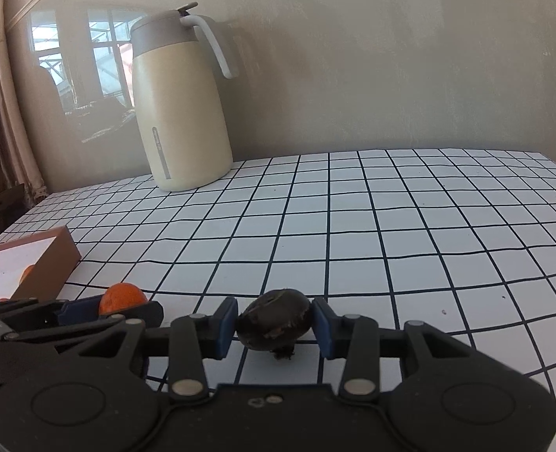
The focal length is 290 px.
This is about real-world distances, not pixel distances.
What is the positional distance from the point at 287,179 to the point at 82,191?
0.48 m

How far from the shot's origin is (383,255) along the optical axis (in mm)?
227

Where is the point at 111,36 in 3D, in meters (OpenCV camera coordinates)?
(-0.335, -0.387, 0.427)

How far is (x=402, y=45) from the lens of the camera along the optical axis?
37.2 centimetres

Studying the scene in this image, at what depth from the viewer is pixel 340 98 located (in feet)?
1.44

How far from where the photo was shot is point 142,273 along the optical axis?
256 mm

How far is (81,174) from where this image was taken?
1.985 ft

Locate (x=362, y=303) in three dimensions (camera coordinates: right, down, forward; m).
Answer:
(0.057, 0.052, 0.187)

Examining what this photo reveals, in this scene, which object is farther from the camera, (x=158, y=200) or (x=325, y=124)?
(x=325, y=124)

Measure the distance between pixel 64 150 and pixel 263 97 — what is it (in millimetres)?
533

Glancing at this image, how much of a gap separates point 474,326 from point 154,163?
1.422 ft

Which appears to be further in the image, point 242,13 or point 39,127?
point 39,127

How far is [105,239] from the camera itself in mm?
329

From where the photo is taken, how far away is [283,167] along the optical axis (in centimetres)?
43.2

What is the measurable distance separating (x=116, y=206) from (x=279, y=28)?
39.1cm

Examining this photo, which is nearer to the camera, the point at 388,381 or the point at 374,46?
the point at 388,381

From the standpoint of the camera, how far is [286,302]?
5.15 inches

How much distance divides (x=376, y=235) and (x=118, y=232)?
12.15 inches

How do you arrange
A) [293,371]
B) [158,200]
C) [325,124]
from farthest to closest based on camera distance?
1. [325,124]
2. [158,200]
3. [293,371]

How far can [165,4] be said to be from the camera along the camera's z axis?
1.275 feet

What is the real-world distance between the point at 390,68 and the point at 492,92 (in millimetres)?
197

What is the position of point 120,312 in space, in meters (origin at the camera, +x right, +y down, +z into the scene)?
(-0.095, 0.051, 0.153)

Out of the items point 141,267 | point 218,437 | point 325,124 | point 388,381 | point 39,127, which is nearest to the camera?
point 218,437
